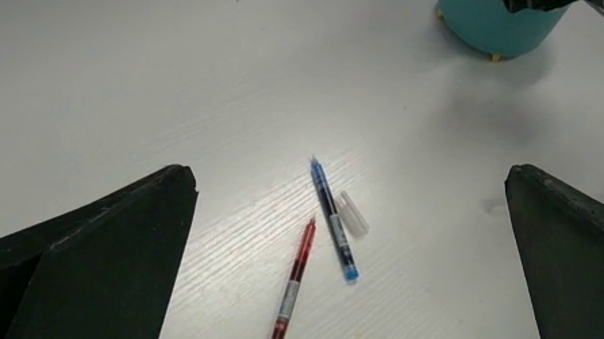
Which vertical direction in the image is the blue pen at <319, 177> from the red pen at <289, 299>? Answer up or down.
Up.
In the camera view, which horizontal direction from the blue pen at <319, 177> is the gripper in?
Right.
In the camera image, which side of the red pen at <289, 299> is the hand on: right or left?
Right.
